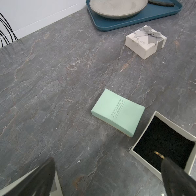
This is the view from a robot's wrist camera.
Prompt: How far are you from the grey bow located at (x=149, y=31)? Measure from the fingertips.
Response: 31.2 centimeters.

